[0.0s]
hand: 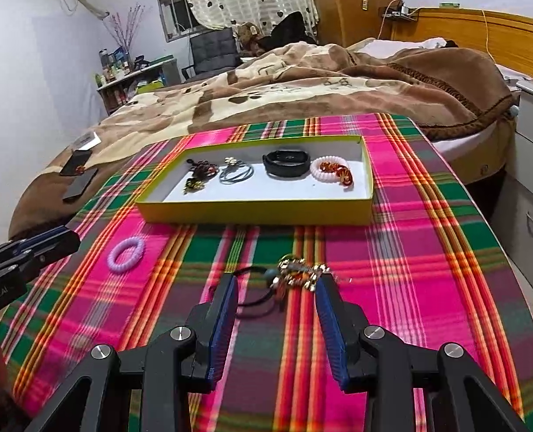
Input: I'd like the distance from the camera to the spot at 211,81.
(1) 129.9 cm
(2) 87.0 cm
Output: 1
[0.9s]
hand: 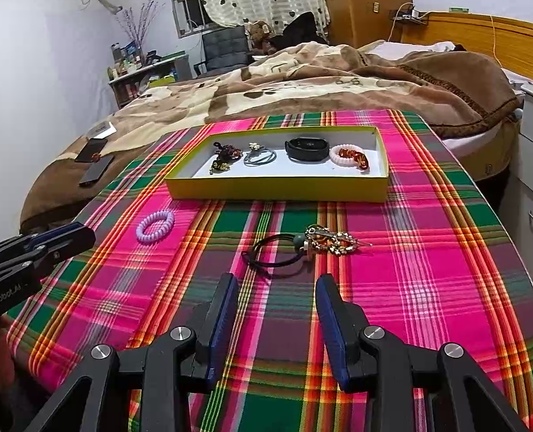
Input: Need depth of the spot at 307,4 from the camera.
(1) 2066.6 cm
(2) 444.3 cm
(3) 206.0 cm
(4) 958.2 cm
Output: 3
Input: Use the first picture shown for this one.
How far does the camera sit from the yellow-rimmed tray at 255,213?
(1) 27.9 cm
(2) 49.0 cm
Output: 1
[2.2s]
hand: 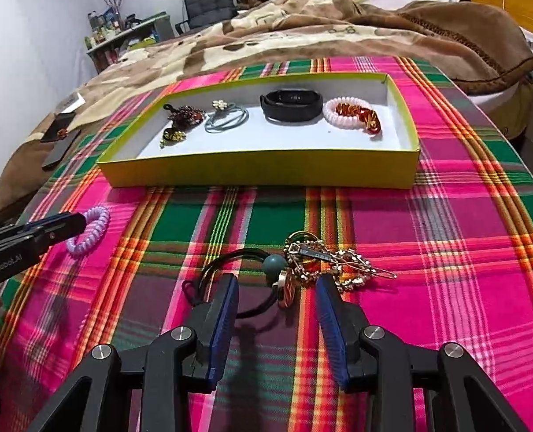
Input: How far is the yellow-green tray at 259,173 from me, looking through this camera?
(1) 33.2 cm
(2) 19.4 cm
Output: 2
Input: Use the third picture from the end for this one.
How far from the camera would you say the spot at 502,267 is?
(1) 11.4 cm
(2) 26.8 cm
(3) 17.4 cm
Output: 3
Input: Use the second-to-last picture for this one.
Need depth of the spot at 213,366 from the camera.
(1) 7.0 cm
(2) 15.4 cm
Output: 1
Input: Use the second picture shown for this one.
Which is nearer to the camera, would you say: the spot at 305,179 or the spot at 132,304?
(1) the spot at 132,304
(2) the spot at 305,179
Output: 1
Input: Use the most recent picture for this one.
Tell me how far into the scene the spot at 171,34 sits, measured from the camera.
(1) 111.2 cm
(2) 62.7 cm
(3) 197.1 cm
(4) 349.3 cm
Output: 3
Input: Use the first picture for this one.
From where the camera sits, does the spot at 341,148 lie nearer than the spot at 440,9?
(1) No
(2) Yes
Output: 2
